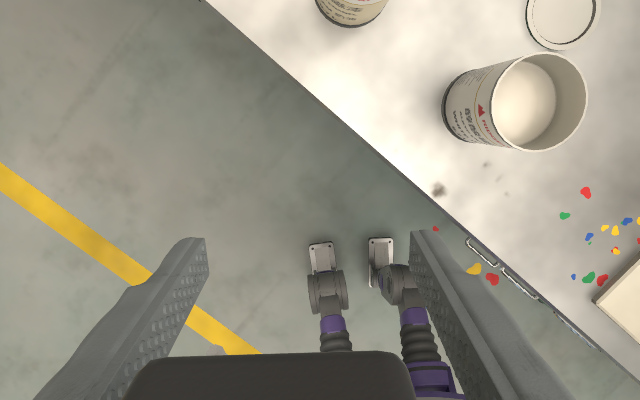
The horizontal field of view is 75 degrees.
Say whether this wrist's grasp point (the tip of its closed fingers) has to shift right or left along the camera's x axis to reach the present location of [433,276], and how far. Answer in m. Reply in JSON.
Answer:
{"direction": "right", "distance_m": 0.041}

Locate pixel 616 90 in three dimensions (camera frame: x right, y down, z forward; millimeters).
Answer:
(355, -131, 496)

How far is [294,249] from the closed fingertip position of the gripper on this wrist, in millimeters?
1262

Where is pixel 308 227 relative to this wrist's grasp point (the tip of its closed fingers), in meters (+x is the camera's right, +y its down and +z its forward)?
(-0.034, 0.072, 1.237)

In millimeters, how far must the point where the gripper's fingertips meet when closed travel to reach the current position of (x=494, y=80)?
284

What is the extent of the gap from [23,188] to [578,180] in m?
1.525

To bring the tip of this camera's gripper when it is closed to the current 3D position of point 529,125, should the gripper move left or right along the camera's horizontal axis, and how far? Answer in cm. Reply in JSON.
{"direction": "right", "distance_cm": 21.1}

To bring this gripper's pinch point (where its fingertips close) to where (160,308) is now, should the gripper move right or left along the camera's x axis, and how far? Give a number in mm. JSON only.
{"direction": "left", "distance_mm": 41}

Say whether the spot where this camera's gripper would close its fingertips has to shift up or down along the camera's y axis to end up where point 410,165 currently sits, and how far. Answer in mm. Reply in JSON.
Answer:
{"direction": "up", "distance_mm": 63}

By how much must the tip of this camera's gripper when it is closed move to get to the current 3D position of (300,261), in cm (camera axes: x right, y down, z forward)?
(-6.2, 19.0, 126.0)

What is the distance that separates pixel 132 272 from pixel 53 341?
0.387m

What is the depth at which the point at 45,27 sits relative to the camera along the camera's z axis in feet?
4.103

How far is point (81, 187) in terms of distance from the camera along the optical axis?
134.9cm

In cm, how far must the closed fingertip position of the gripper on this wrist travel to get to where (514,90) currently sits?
32.8

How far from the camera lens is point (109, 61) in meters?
1.276

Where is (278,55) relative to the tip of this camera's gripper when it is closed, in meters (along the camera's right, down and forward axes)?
(-0.043, -0.186, 0.307)

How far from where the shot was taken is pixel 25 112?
51.05 inches

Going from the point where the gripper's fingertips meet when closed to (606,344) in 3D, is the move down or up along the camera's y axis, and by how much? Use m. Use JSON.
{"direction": "down", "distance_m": 0.175}

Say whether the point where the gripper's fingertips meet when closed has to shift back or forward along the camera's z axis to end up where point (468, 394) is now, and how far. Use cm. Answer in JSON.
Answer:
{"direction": "back", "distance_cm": 6.7}

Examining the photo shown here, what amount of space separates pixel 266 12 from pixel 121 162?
3.454 feet
